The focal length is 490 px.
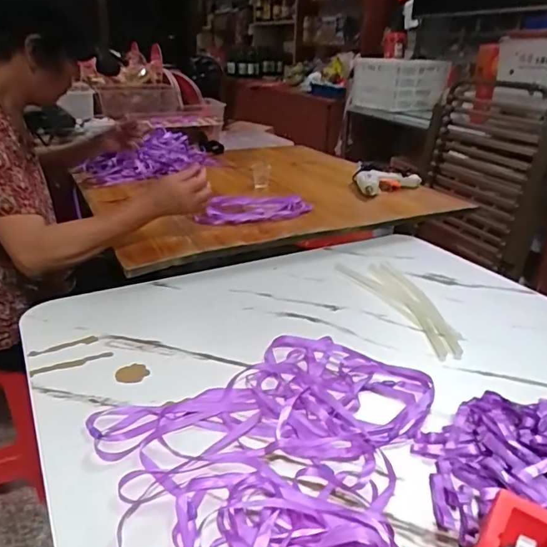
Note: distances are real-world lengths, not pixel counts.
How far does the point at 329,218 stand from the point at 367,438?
2.175ft

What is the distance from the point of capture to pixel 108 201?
4.056 ft

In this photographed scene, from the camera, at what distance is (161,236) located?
979 mm

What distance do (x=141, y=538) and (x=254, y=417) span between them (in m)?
0.169

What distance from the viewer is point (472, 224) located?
190.6 cm

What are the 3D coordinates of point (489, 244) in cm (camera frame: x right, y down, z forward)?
(80.6, -10.7, 184.2)

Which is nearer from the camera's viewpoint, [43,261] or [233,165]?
[43,261]

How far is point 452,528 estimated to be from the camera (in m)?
0.432

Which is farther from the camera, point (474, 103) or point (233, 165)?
point (474, 103)

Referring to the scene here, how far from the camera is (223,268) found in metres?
0.941

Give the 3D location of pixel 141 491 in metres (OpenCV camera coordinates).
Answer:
(-0.125, 0.208, 0.467)

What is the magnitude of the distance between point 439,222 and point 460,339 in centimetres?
133.3

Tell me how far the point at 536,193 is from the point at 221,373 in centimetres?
151.4

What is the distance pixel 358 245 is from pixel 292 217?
158mm

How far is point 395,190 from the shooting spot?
1.250 m

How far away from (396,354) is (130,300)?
1.468ft

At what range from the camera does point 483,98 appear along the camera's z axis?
2.262 meters

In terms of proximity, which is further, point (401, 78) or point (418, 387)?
point (401, 78)

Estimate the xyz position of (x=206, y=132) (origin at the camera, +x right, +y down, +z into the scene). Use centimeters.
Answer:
(-24.2, -50.7, 176.5)

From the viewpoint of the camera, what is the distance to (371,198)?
1227 mm

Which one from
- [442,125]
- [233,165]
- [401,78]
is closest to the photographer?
[233,165]

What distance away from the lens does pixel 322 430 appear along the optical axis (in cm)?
53.7

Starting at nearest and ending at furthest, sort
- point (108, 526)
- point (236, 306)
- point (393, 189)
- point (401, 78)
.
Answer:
point (108, 526), point (236, 306), point (393, 189), point (401, 78)
